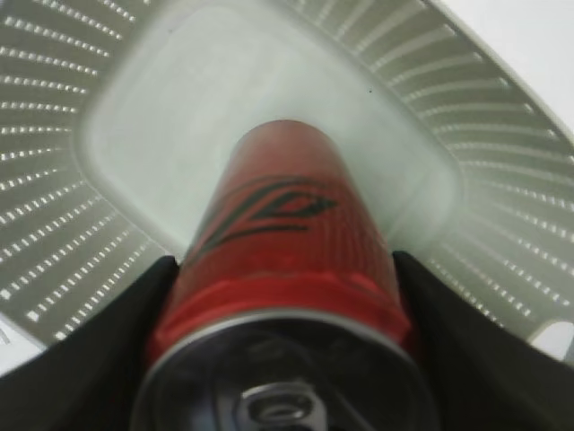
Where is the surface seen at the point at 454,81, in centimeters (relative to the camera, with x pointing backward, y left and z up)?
(-15.4, -5.8, 4.1)

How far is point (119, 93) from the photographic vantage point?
207 mm

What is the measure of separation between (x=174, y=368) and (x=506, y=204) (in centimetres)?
16.1

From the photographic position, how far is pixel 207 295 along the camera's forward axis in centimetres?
7.6

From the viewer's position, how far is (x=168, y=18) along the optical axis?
19.8 cm

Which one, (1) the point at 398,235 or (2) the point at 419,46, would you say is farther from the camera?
(1) the point at 398,235

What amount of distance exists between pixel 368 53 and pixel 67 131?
0.459 feet

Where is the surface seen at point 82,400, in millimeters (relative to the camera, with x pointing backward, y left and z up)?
(-61, 28, -28)

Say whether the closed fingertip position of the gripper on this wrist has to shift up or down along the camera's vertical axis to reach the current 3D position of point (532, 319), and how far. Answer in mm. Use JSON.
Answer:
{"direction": "down", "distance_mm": 20}

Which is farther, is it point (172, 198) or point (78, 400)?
point (172, 198)

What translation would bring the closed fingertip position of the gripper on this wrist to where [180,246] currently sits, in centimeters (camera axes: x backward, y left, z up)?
(-10.4, 5.4, 0.1)

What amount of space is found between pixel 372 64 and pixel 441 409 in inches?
5.80

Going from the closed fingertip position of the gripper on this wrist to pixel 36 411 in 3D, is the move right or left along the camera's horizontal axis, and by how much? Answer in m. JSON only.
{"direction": "left", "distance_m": 0.032}

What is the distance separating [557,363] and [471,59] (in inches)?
3.62

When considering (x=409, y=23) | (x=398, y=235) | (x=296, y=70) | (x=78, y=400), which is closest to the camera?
(x=78, y=400)

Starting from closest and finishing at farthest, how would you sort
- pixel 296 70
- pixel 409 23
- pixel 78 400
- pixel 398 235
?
1. pixel 78 400
2. pixel 409 23
3. pixel 296 70
4. pixel 398 235

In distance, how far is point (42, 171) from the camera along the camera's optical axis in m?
0.191

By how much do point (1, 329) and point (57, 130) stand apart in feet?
0.392

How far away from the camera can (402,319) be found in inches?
3.22

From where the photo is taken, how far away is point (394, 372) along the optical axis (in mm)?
77

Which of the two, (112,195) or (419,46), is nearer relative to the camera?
(419,46)

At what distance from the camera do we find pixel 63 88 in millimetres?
186

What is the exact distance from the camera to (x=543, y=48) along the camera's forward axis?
20.8cm

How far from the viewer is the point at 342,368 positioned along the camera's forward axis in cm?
7.6

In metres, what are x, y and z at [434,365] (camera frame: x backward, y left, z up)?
(-0.088, -0.029, -0.033)

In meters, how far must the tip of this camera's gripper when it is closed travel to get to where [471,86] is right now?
0.092
